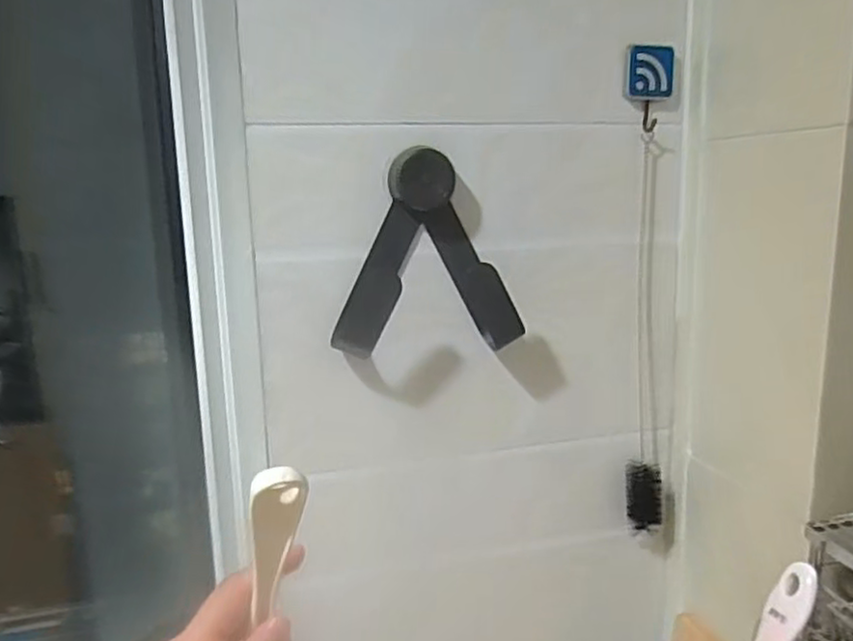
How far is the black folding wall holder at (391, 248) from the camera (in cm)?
57.0
